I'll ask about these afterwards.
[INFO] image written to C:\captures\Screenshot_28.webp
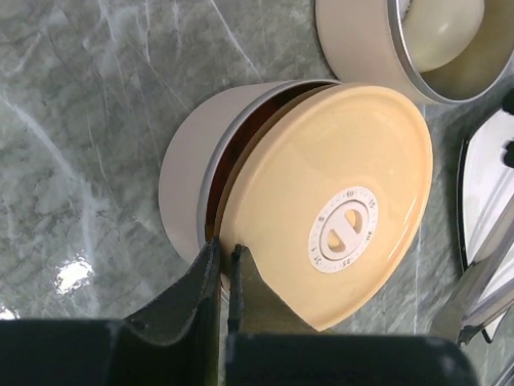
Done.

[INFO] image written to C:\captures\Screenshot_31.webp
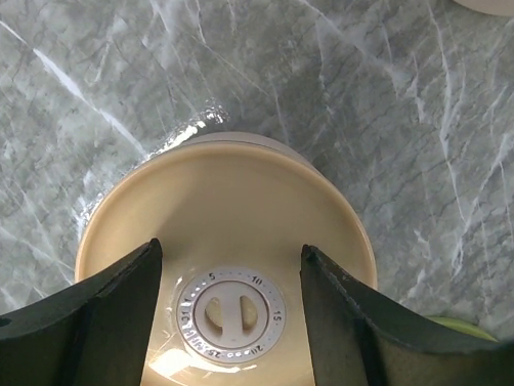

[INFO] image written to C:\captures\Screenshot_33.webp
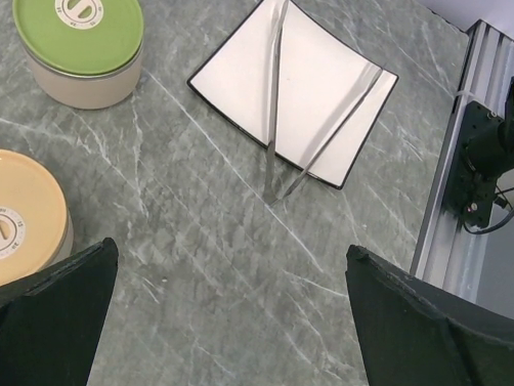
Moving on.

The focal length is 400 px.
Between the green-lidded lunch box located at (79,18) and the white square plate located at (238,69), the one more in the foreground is the green-lidded lunch box.
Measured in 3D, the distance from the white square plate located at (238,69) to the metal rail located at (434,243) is thirty-three centimetres.
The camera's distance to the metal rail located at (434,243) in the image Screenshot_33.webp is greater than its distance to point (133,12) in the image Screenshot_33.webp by eleven centimetres.
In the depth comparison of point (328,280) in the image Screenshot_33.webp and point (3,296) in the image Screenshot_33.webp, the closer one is point (3,296) in the image Screenshot_33.webp.
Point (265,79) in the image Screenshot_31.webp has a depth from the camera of twenty centimetres.
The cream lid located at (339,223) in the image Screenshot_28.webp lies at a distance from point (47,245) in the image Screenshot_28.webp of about fourteen centimetres.
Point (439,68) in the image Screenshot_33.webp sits sixty-three centimetres from the camera.
